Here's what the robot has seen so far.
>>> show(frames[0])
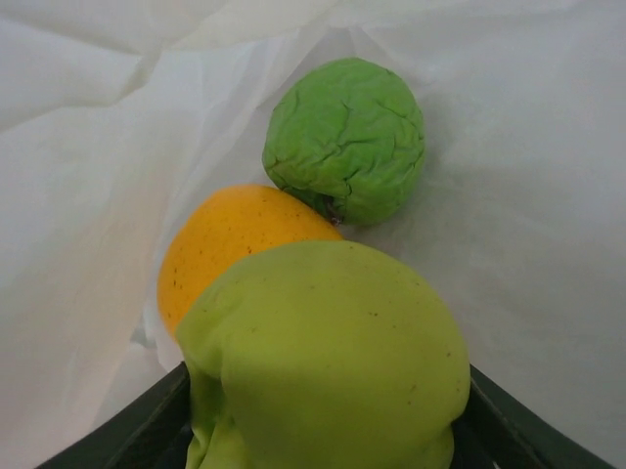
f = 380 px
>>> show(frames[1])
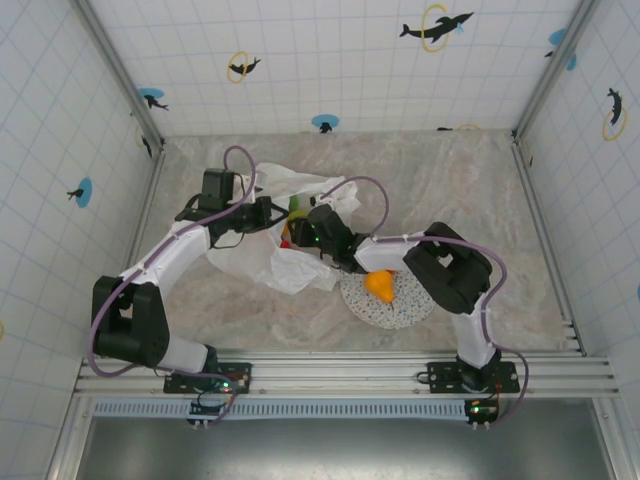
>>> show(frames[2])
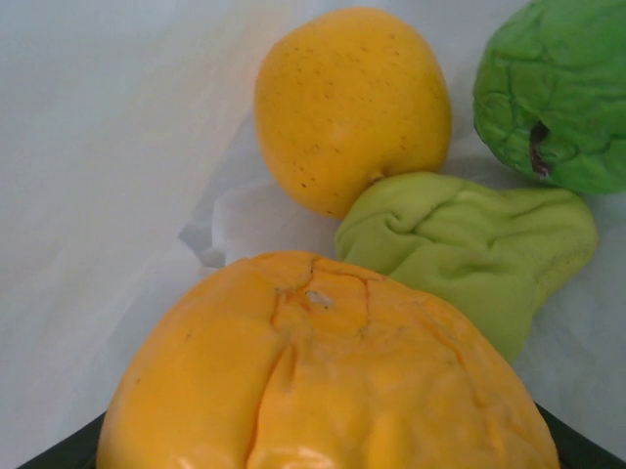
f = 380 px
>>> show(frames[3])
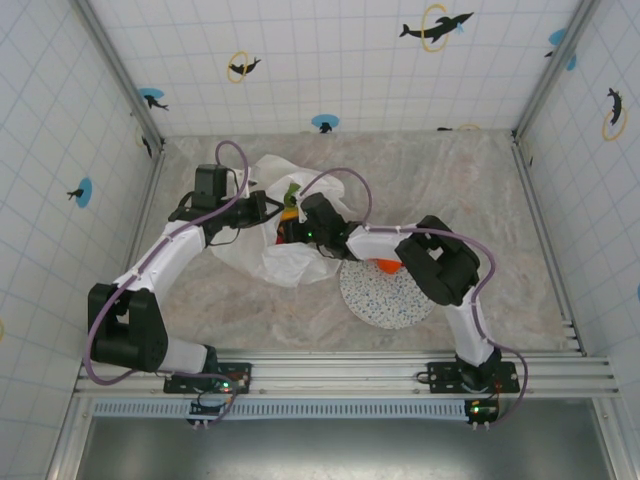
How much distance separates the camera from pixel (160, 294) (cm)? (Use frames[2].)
about 21.5cm
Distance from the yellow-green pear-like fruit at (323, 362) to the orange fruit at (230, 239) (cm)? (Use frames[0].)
about 7.8cm
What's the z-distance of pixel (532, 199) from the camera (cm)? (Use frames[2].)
about 11.9cm
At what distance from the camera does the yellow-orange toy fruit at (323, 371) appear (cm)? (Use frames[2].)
about 6.9cm
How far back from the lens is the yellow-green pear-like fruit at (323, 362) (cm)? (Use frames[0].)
about 6.9cm
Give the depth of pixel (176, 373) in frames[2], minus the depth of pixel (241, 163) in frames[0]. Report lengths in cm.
-20.2cm
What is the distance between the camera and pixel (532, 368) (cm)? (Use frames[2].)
about 12.6cm
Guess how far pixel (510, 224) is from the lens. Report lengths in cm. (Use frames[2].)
about 11.4cm
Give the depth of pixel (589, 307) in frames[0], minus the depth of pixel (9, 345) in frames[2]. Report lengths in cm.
-12.5cm
